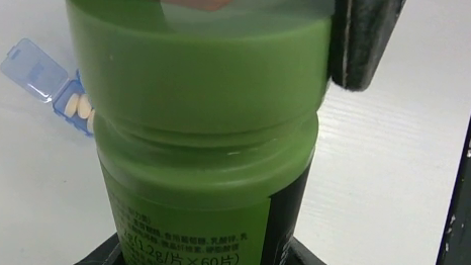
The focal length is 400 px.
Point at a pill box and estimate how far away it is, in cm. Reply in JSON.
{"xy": [27, 64], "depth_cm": 26.3}
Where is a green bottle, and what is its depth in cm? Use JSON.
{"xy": [202, 42], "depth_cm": 5.2}
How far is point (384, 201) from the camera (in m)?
0.310
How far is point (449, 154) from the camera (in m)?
0.314
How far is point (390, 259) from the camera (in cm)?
30.8
